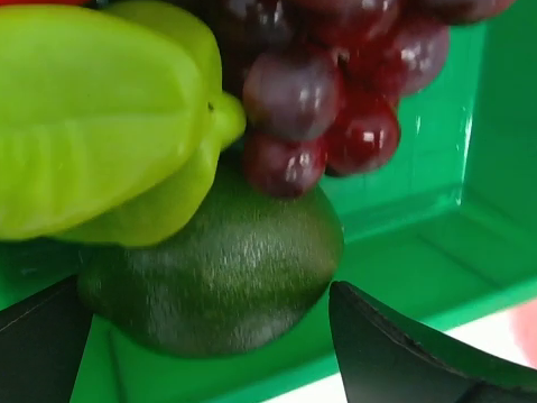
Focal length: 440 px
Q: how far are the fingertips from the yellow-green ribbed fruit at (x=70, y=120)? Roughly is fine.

around 8 cm

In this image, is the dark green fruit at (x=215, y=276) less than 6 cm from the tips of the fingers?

yep

